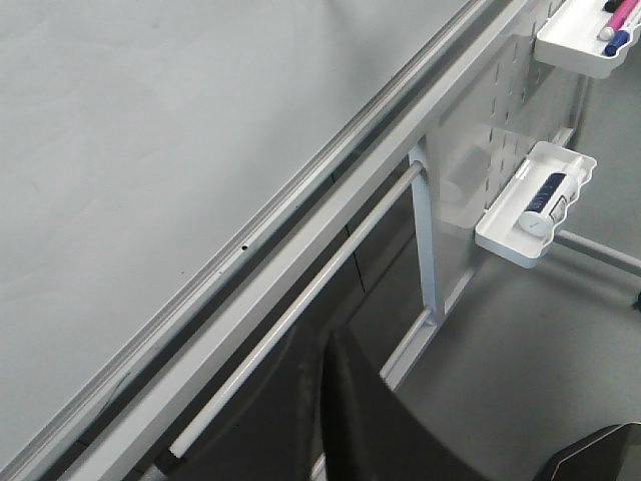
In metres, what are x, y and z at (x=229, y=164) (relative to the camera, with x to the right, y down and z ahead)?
(-0.045, -0.028, 0.246)

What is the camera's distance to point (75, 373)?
220 mm

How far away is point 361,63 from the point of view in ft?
0.99

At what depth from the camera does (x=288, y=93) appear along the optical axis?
26.0 centimetres

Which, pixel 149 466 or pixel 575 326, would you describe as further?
pixel 575 326

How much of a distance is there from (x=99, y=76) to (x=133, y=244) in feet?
0.24

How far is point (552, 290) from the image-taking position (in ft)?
3.47

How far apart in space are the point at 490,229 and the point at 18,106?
58.5cm

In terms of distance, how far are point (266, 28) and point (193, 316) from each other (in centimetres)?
14.9

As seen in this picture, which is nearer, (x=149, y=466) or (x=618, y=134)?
(x=149, y=466)

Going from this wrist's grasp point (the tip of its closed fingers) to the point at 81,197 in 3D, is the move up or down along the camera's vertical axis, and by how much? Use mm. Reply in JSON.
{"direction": "up", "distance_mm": 42}

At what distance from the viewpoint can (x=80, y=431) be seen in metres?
0.23

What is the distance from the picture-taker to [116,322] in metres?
0.23

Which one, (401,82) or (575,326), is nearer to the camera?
(401,82)

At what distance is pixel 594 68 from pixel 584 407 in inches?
26.20

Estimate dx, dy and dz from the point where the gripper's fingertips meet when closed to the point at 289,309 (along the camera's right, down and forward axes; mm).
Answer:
(-21, 27, 216)

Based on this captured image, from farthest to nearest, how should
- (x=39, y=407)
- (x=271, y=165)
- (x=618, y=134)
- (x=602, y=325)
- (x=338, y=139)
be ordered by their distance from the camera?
1. (x=618, y=134)
2. (x=602, y=325)
3. (x=338, y=139)
4. (x=271, y=165)
5. (x=39, y=407)

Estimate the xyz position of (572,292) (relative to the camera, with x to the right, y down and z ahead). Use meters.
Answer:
(0.528, 0.151, 1.047)

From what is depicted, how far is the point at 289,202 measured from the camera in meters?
0.29

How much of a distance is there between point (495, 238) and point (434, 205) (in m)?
0.20

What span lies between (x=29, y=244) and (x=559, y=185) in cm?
62.9

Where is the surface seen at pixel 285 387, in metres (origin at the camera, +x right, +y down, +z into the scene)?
(-0.006, 0.028, 0.083)

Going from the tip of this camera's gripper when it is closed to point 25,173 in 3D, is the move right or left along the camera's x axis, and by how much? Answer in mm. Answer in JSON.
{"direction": "left", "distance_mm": 102}

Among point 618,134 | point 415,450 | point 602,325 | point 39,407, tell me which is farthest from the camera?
point 618,134

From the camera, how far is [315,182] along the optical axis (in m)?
0.30

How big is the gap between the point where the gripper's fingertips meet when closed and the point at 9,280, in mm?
132

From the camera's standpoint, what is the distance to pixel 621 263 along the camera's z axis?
1010 millimetres
